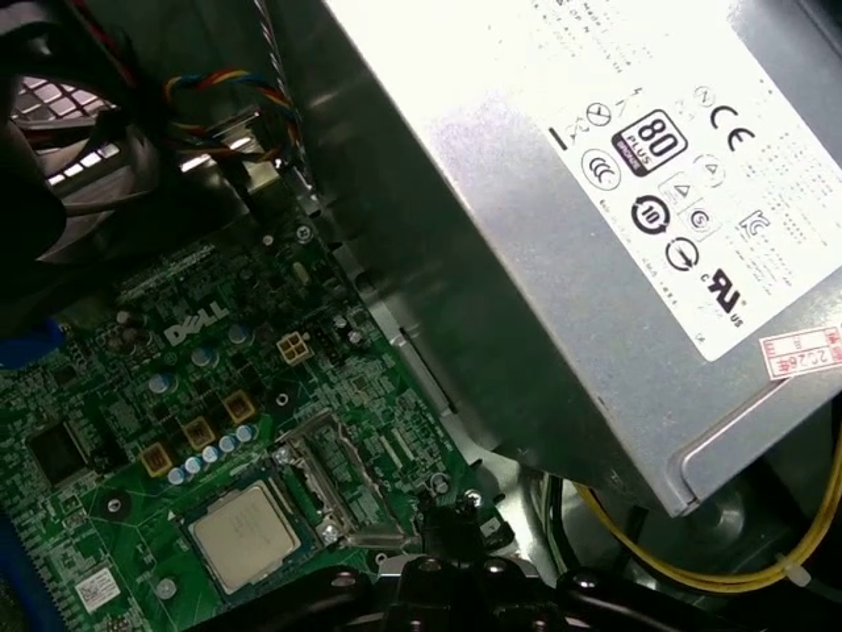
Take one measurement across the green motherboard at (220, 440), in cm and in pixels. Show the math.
Actual size ≈ 16.0 cm
Edges: (25, 546), (391, 348)
Size in pixels = √((391 - 25)² + (546 - 348)²) = 416 px
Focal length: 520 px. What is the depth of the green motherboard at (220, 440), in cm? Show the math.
Depth = focal length · actual size / size in pixels = 520 · 16.0 / 416 = 20.0 cm
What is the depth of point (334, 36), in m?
0.09
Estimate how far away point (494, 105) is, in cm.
8.8
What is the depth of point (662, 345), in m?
0.08
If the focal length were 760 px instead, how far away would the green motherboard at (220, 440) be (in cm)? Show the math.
Depth = focal length · actual size / size in pixels = 760 · 16.0 / 416 = 29.2 cm
